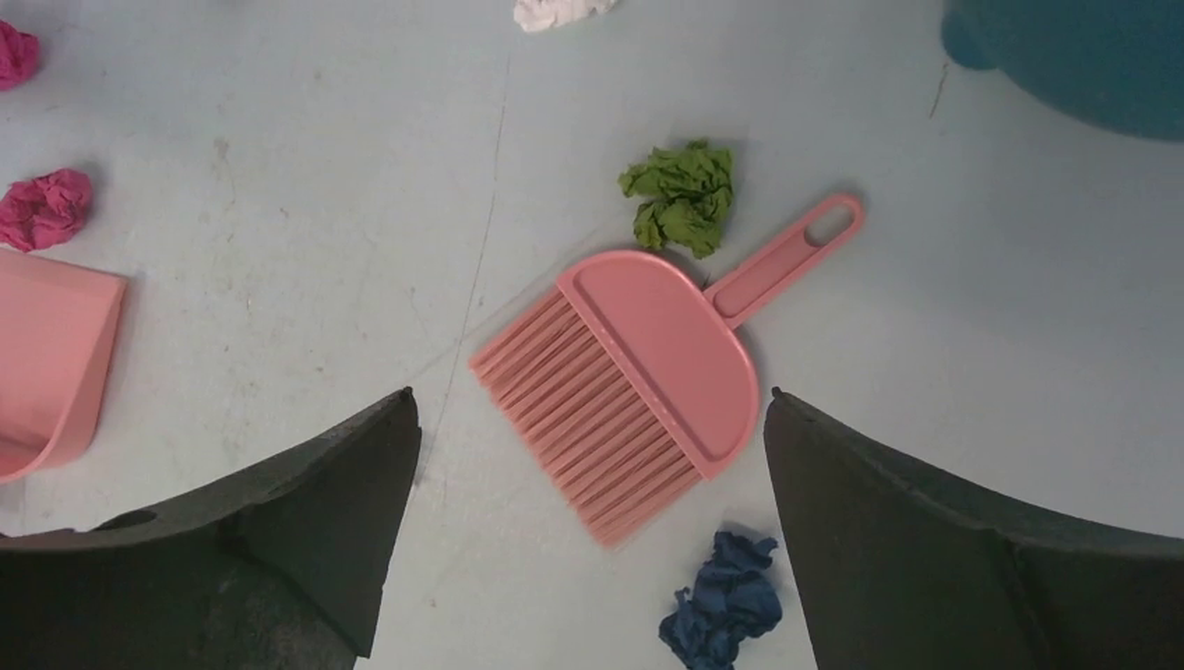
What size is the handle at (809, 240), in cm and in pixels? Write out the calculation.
Real size ~ 8.1 cm
Endpoints: (718, 311), (860, 201)
Size in the image = sqrt((860 - 718)**2 + (311 - 201)**2) = 180 px
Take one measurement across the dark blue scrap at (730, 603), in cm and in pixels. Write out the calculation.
Real size ~ 4.0 cm
Endpoints: (695, 579), (770, 630)
Size in the image = sqrt((770 - 695)**2 + (630 - 579)**2) = 91 px
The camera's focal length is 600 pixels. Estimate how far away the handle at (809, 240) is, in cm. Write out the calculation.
Distance = focal length * real size / size in the image = 600 * 8.1 / 180 = 27.0 cm
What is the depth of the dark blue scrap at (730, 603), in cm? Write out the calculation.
Distance = focal length * real size / size in the image = 600 * 4.0 / 91 = 26.4 cm
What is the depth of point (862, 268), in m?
0.276
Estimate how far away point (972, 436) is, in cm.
26.7
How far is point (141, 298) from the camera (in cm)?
35.1
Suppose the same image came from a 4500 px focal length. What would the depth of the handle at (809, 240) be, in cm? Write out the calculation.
Distance = focal length * real size / size in the image = 4500 * 8.1 / 180 = 202.5 cm
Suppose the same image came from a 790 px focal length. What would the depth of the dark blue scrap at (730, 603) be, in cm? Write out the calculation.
Distance = focal length * real size / size in the image = 790 * 4.0 / 91 = 34.7 cm
